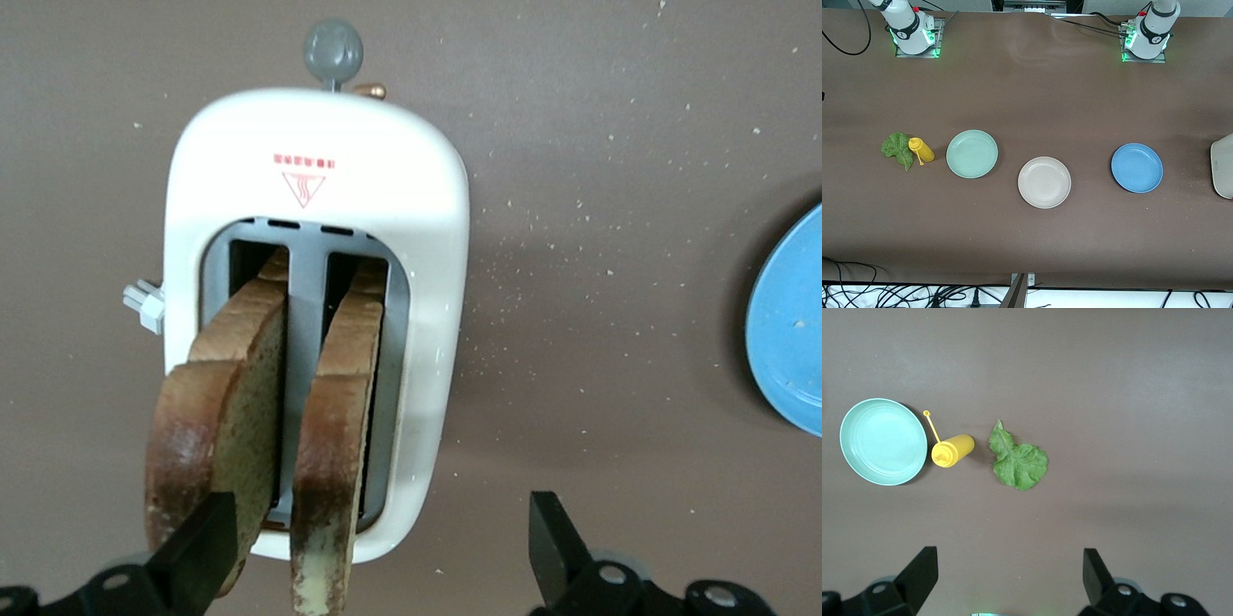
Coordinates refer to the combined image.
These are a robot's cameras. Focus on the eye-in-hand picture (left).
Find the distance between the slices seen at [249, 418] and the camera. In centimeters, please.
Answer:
18.5 cm
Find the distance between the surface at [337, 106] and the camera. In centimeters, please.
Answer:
18.9 cm
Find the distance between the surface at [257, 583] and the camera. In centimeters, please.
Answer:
45.6 cm
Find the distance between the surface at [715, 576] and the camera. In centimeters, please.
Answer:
43.3 cm
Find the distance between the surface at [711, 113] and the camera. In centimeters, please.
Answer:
32.4 cm
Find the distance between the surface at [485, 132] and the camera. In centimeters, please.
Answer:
33.6 cm
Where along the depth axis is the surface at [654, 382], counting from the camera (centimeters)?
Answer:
37.8 cm
